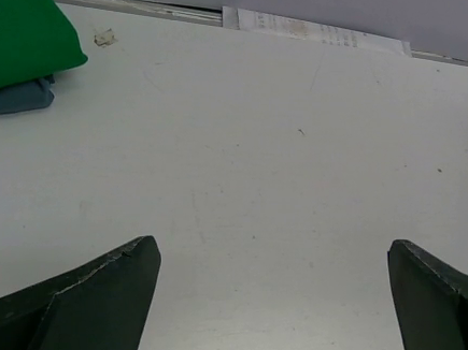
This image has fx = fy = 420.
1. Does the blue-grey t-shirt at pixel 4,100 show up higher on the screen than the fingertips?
yes
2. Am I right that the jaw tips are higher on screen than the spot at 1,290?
yes
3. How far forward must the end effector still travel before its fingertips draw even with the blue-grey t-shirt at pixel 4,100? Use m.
0.25 m
